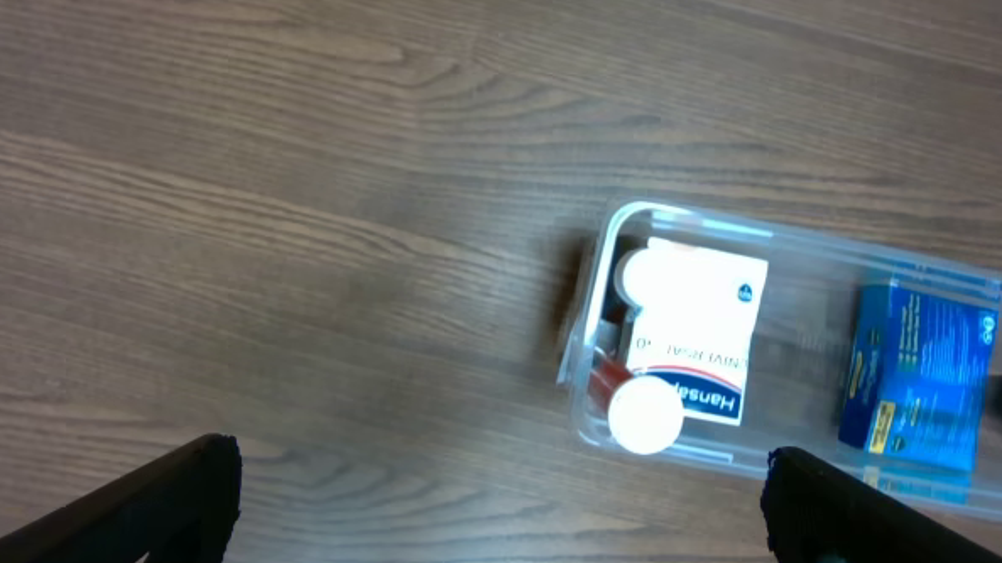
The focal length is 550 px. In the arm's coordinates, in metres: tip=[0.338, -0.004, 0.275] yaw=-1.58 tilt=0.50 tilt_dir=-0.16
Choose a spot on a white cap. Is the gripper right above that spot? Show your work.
White cap: pixel (646, 413)
Where the gripper would land: (465, 335)
Offset right in the picture ~ 0.077 m
Offset up in the picture ~ -0.023 m
Picture right, in the arm's axes = (cos(yaw), sin(yaw)) = (cos(-1.58), sin(-1.58)) = (-0.009, -1.000)
Picture up, in the arm's axes = (-sin(yaw), cos(yaw)) = (1.000, -0.009)
Move = offset right * picture right + offset up * picture up = 0.077 * (-0.009, -1.000) + (-0.023) * (1.000, -0.009) = (-0.024, -0.077) m
Target = tip + move = (0.338, -0.004) + (-0.024, -0.077) = (0.314, -0.081) m
Length of the move = sqrt((-0.024)**2 + (-0.077)**2) = 0.081 m
Lined up (within 0.02 m)? 0.081 >= 0.02, so no
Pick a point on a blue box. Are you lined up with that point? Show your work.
Blue box: pixel (925, 335)
Where the gripper would land: (465, 335)
Offset right in the picture ~ 0.304 m
Offset up in the picture ~ 0.003 m
Picture right, in the arm's axes = (cos(yaw), sin(yaw)) = (cos(-1.58), sin(-1.58)) = (-0.009, -1.000)
Picture up, in the arm's axes = (-sin(yaw), cos(yaw)) = (1.000, -0.009)
Move = offset right * picture right + offset up * picture up = 0.304 * (-0.009, -1.000) + 0.003 * (1.000, -0.009) = (0.000, -0.304) m
Target = tip + move = (0.338, -0.004) + (0.000, -0.304) = (0.338, -0.308) m
Length of the move = sqrt(0.000**2 + (-0.304)**2) = 0.304 m
Lined up (within 0.02 m)? 0.304 >= 0.02, so no
